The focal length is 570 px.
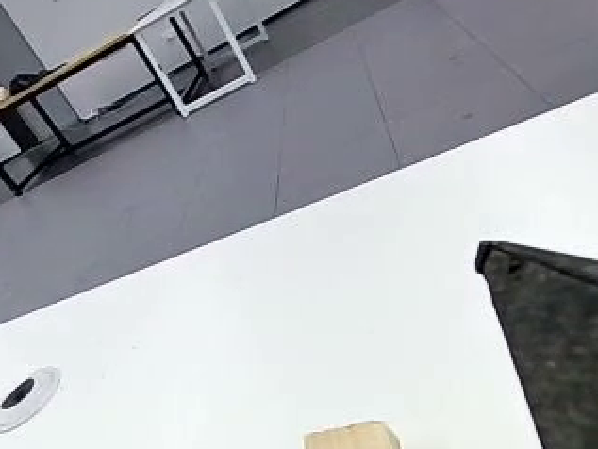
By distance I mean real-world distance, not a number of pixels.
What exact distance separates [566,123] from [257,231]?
22.2 cm

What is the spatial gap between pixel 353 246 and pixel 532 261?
28.7 centimetres

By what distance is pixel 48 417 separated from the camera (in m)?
0.373

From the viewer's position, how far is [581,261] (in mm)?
77

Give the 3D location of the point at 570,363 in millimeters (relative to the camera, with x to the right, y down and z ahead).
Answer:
(34, 18, 78)

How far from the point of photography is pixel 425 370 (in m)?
0.265

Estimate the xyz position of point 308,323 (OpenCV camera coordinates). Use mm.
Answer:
(5, 56, 330)

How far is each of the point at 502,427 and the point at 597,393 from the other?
0.168 meters

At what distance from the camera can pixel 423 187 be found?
0.387 m

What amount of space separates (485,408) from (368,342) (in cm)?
7.4

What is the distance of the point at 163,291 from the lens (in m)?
0.437

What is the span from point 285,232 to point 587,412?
35.1 cm

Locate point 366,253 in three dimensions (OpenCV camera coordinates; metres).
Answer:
(0.041, 0.018, 0.357)

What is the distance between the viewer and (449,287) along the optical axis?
303 millimetres

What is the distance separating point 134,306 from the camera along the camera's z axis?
43.8 cm

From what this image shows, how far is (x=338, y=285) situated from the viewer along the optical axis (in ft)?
1.134

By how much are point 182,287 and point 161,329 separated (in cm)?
4.1

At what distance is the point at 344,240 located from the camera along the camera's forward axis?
0.380 meters
